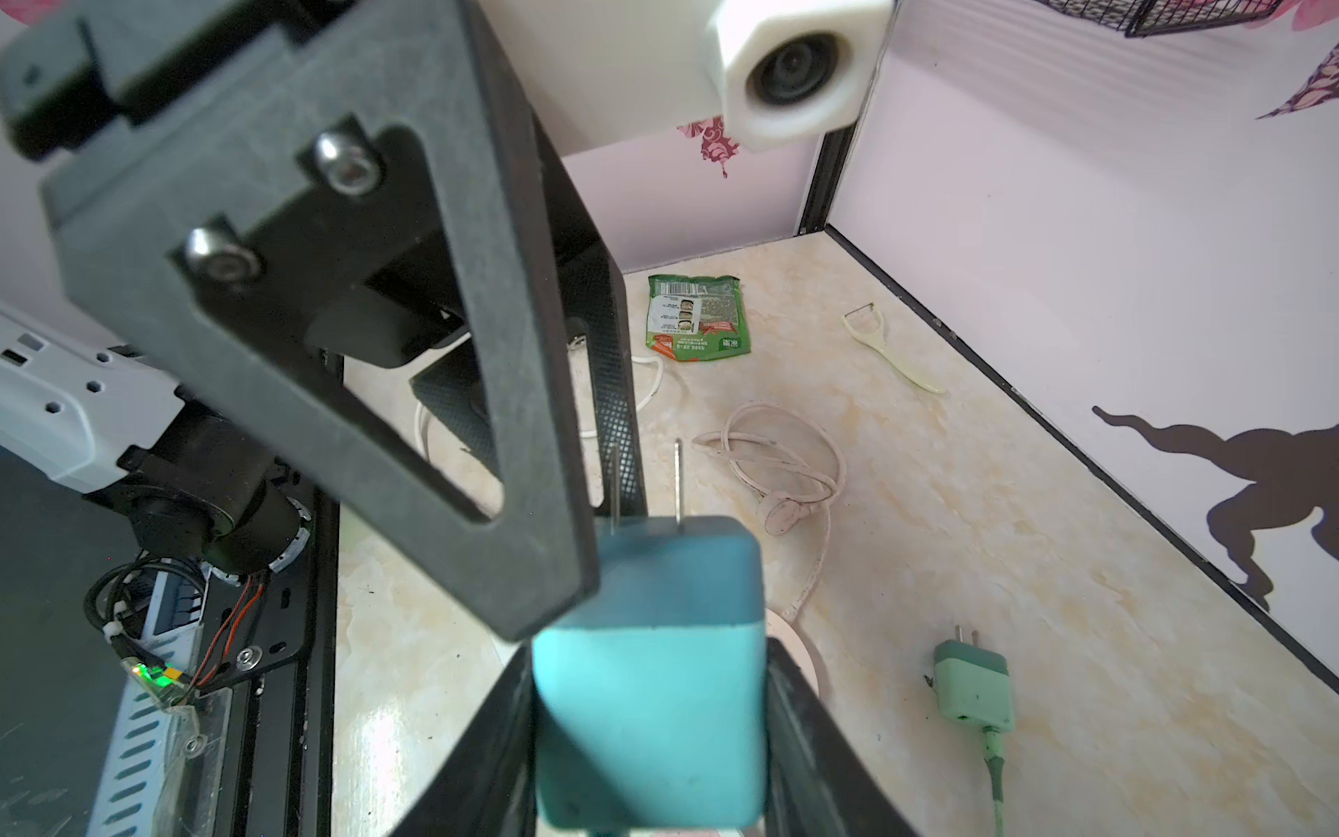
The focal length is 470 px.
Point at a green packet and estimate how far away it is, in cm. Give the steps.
Position in the image: (694, 312)
Endpoints: (646, 317), (744, 317)
Size in pixels = 744 − 646 = 98 px
Real size ≈ 12.4 cm
Depth = focal length × real size ÷ size in pixels = 470 × 12.4 ÷ 98 = 59.5 cm
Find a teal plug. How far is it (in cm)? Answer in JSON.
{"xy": [973, 692], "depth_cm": 32.7}
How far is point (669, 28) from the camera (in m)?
0.094
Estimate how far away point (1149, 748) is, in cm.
33.2
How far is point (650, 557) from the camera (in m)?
0.082
